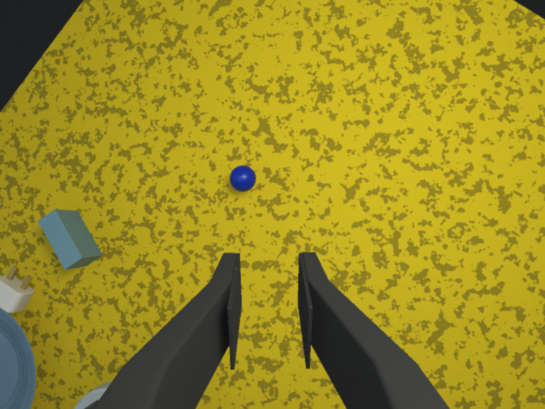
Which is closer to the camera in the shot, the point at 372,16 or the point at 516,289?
the point at 516,289

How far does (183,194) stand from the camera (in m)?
0.419

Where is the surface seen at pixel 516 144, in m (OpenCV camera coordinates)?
(0.259, -0.064, 0.377)

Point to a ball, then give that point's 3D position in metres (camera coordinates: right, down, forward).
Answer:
(243, 178), at (-0.032, -0.028, 0.382)

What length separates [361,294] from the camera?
0.387m

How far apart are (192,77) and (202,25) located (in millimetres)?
66

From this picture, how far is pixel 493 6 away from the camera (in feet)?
1.273

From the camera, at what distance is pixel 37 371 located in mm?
429

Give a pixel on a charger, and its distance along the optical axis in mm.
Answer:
[14, 291], 412 mm

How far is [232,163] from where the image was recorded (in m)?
0.414

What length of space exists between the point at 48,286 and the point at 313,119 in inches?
14.85

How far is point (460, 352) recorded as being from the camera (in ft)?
1.218

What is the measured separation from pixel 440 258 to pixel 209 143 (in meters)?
0.288

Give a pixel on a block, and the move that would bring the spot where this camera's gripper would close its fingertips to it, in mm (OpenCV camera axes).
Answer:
(70, 239), offset (-222, 9, 254)

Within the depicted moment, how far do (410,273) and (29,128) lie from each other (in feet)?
1.617

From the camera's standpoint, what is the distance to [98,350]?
1.380 ft

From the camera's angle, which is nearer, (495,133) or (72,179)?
(495,133)

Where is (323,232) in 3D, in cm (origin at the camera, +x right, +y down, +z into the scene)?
(5.7, 3.1, 39.6)

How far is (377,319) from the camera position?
1.258ft

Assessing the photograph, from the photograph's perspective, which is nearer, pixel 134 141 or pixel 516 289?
pixel 516 289
